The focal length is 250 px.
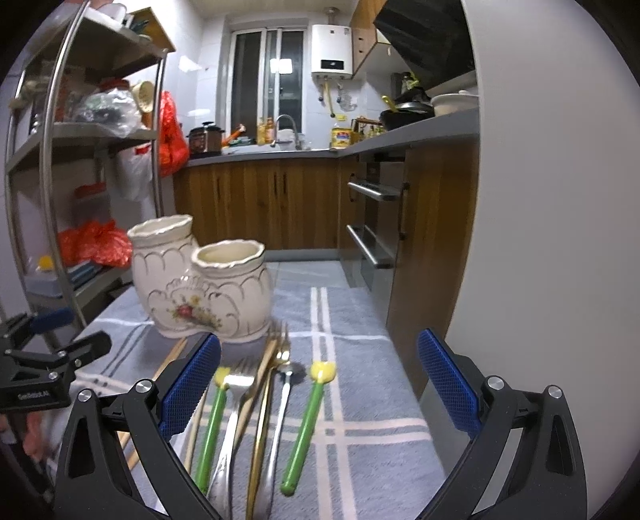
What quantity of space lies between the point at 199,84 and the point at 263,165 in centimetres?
113.9

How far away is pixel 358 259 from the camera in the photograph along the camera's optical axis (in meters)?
1.178

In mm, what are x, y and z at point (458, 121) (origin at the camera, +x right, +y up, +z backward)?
(208, 217, -286)

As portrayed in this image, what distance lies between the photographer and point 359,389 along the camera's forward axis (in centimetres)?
20.0

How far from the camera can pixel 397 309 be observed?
66.6cm

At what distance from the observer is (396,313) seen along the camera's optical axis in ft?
2.213

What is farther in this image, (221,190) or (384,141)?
(221,190)

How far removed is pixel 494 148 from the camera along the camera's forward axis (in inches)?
5.86

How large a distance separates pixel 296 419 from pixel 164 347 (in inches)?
7.04

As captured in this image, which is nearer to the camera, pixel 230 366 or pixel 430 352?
pixel 430 352

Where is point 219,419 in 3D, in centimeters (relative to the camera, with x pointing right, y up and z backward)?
(-8.4, -12.7, -16.0)

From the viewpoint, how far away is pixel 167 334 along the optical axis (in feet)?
0.820

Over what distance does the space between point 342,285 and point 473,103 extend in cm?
118.6

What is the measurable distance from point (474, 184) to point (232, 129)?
2.293 meters

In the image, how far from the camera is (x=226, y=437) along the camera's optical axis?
14.3 cm

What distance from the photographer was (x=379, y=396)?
0.192 meters

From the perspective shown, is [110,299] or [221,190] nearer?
[110,299]
